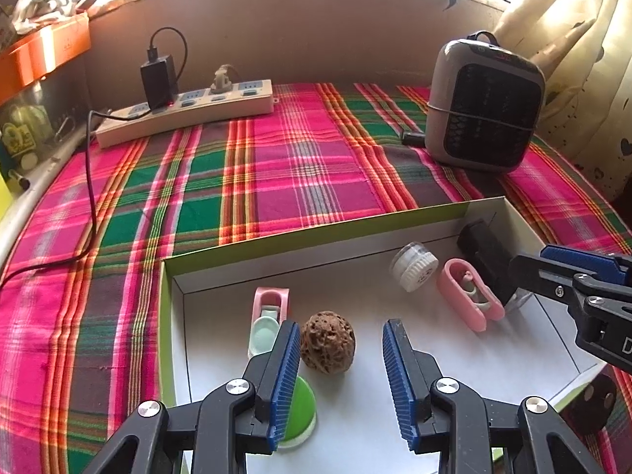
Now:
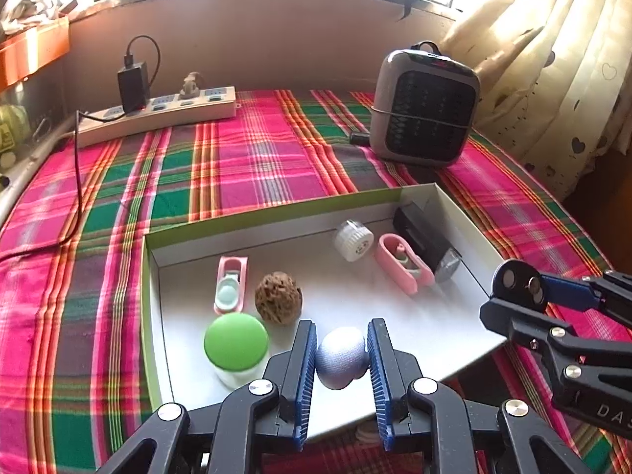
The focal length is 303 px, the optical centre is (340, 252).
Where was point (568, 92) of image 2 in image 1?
[618, 90]
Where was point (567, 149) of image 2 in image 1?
[616, 150]
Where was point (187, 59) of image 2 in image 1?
[217, 51]
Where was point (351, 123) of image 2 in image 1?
[402, 120]
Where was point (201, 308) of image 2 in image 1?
[233, 347]
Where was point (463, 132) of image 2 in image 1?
[528, 135]
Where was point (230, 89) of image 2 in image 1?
[267, 82]
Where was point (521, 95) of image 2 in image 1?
[573, 92]
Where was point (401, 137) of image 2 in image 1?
[460, 139]
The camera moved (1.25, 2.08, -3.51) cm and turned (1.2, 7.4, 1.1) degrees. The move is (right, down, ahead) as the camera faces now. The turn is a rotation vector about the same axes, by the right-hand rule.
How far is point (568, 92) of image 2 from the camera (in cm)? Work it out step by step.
Match in image 1: (618, 90)
Lens distortion: too large to triangulate
Depth ≈ 51.7 cm
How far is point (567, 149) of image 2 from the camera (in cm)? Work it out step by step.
Match in image 1: (616, 150)
Lens distortion: too large to triangulate
Depth ≈ 66.5 cm
